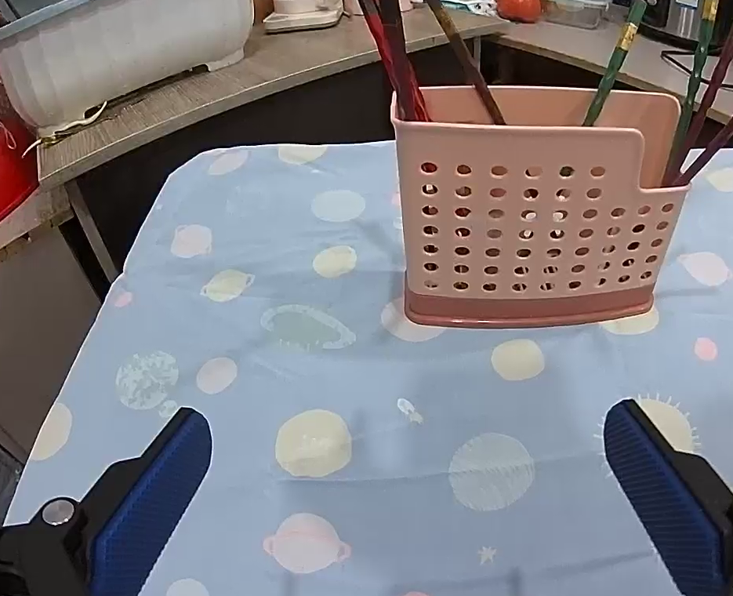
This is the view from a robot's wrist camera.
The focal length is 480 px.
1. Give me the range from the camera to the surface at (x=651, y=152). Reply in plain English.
Roughly 28.1 centimeters from the viewpoint.
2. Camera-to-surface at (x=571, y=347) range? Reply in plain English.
Somewhere near 30.3 centimeters.
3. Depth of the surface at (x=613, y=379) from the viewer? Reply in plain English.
The surface at (x=613, y=379) sits about 28.0 centimeters away.
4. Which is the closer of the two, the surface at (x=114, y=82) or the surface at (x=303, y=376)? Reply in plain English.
The surface at (x=303, y=376) is nearer the lens.
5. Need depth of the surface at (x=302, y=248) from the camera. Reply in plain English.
I'd estimate 39.8 centimeters.
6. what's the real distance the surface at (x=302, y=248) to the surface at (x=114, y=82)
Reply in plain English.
roughly 41.6 centimeters
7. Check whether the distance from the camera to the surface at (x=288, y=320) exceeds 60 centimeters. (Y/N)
N
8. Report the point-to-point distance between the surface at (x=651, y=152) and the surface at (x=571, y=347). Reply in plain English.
Just about 14.8 centimeters.
